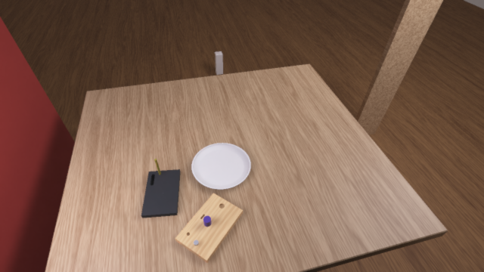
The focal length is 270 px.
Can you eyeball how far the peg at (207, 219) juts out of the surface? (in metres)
0.018 m

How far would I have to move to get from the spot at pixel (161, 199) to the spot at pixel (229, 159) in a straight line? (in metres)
0.201 m

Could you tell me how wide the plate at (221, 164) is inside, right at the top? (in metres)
0.147 m

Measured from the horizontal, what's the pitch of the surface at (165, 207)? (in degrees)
0 degrees

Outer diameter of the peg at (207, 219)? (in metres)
0.016 m

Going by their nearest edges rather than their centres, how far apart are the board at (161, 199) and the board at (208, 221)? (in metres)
0.038 m

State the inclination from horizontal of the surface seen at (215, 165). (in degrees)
0 degrees

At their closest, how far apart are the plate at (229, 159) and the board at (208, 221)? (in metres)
0.012 m

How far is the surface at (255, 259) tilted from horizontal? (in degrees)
0 degrees

